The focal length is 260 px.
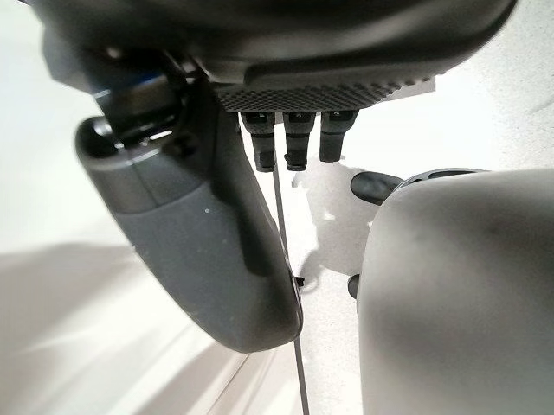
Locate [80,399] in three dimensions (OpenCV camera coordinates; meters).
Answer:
(-0.145, 0.136, 0.194)

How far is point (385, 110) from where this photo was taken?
616 millimetres

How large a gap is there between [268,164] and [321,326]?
671 millimetres

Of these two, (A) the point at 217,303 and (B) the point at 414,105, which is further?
(B) the point at 414,105

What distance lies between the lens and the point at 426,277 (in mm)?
108

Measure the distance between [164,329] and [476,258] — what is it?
0.934ft

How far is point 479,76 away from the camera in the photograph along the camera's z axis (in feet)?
1.853

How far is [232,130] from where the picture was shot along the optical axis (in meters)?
0.061

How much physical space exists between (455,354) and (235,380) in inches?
14.93

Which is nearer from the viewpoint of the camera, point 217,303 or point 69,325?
point 217,303

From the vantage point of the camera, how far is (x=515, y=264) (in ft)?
0.289

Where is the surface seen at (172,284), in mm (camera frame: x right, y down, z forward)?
(-28, 19, 72)

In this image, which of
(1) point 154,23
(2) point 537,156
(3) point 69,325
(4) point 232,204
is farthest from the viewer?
(2) point 537,156

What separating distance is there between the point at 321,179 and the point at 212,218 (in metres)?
0.646

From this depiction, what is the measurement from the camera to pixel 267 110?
0.288ft

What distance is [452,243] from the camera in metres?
0.108

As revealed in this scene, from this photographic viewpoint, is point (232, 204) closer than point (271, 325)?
Yes

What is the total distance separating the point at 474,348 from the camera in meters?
0.086

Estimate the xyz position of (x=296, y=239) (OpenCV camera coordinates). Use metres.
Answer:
(0.060, 0.065, 0.728)

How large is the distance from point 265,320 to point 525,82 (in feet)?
2.537

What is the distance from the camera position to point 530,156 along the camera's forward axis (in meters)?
0.553

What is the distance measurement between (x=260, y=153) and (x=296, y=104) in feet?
0.291

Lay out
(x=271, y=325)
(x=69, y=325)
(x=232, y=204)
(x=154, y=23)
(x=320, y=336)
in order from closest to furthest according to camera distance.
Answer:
(x=154, y=23) → (x=232, y=204) → (x=271, y=325) → (x=69, y=325) → (x=320, y=336)
